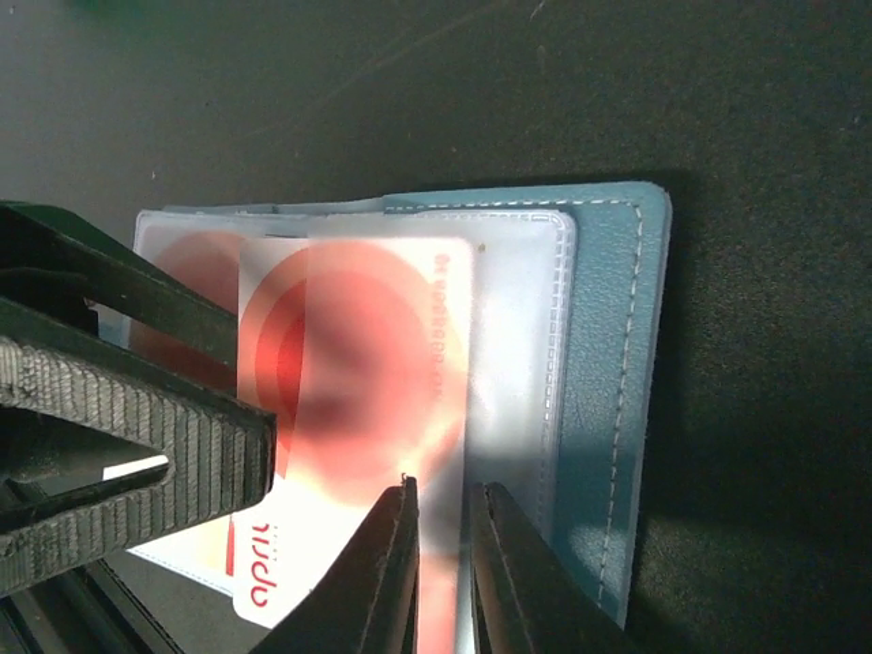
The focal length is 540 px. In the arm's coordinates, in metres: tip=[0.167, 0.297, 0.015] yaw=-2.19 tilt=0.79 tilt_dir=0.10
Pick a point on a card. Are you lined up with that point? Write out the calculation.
Card: pixel (356, 323)
Where the gripper would land, going straight down: (446, 514)
Offset right in the image ≈ -0.016 m
Offset up in the image ≈ 0.036 m
Image right, in the arm's axes = (cos(yaw), sin(yaw)) = (cos(-2.19), sin(-2.19)) = (-0.580, -0.814)
Image up, in the arm's axes = (-sin(yaw), cos(yaw)) = (0.814, -0.580)
Move = offset right × image right + offset up × image up = -0.016 × (-0.580, -0.814) + 0.036 × (0.814, -0.580) = (0.039, -0.008) m
Target = tip + move = (0.167, 0.297) + (0.039, -0.008) = (0.206, 0.289) m
Length of the move = √(0.039² + (-0.008)²) = 0.040 m
Lined up (within 0.02 m)? 0.040 ≥ 0.02, so no
